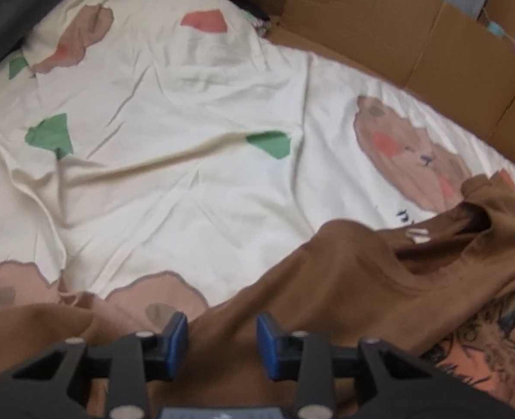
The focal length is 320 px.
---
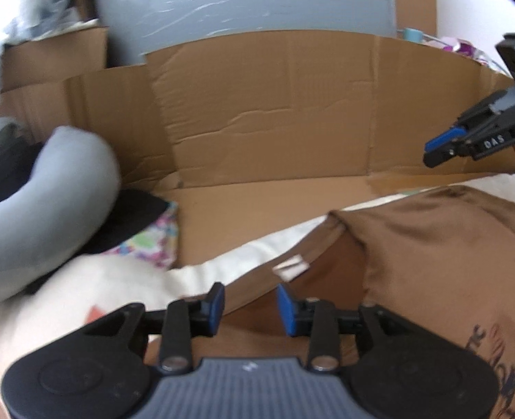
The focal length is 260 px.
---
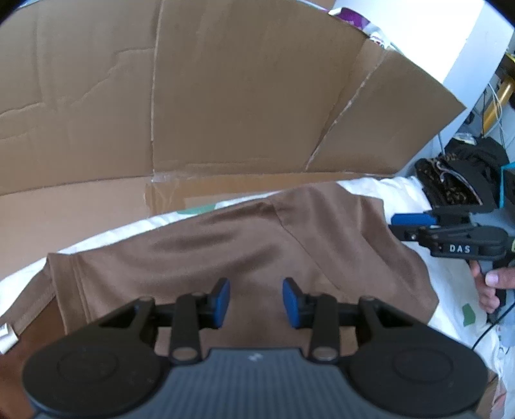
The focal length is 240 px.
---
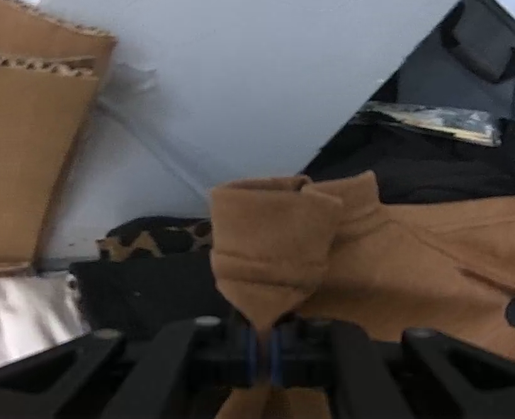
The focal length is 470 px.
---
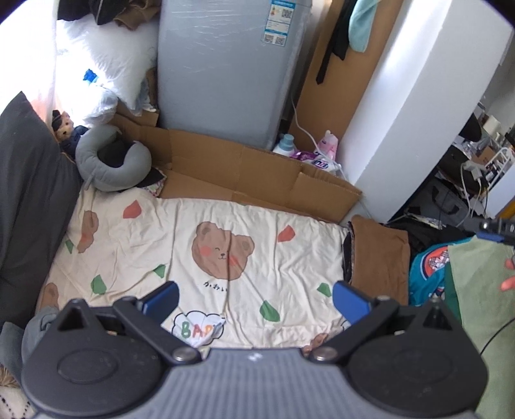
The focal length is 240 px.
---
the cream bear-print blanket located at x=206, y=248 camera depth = 28.7 in
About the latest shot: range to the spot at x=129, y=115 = 27.1 in
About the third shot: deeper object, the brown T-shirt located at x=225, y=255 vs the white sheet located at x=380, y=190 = the white sheet
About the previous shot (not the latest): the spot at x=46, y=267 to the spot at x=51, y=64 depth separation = 5.4 in
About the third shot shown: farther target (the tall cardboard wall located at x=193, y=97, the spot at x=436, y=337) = the tall cardboard wall located at x=193, y=97
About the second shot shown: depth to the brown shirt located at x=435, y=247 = 8.6 in
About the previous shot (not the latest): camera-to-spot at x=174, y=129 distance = 10.2 in
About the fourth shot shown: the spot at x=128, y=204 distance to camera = 11.4 in
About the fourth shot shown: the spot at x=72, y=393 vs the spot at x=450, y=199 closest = the spot at x=72, y=393
